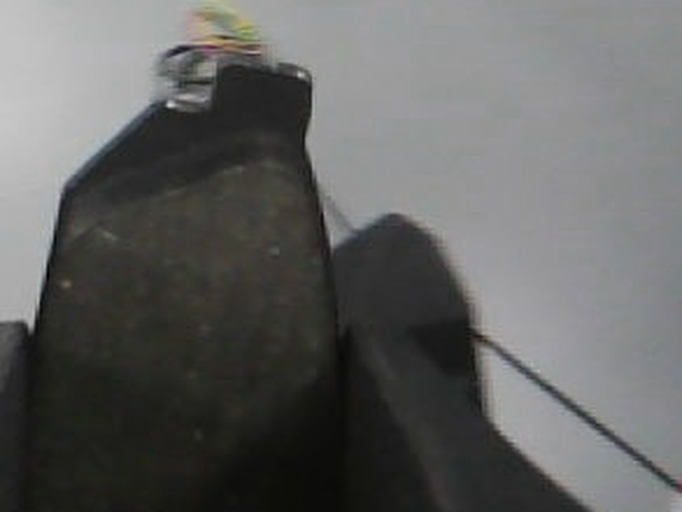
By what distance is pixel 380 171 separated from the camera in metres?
1.949

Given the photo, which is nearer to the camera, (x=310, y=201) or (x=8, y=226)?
(x=310, y=201)

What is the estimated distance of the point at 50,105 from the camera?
7.014 ft

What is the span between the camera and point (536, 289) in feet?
5.631

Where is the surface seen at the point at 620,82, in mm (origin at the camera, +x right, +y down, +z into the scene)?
(496, -314, 2133)

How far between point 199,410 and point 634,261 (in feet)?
5.574

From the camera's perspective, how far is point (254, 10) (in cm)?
240.7

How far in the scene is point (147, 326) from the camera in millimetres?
116

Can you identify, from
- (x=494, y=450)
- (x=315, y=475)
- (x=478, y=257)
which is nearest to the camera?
(x=494, y=450)

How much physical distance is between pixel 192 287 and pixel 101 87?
2140mm

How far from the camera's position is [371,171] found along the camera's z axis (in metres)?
1.949

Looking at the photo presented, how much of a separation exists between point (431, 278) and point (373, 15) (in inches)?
66.42

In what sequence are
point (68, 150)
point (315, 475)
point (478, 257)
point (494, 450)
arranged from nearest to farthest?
point (494, 450) < point (315, 475) < point (478, 257) < point (68, 150)

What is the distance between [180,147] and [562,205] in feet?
5.850

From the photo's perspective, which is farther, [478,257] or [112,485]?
[478,257]

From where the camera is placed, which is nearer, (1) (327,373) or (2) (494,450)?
(2) (494,450)

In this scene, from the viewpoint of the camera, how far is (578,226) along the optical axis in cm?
182.3

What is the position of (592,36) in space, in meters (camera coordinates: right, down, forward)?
(0.478, -0.423, 2.259)

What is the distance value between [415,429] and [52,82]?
2.211 m

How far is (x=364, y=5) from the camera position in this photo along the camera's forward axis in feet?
7.882

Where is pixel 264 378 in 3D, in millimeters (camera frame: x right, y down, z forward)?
(-8, 12, 117)

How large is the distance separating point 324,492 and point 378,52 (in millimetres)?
2173

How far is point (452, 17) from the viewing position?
234.0 centimetres
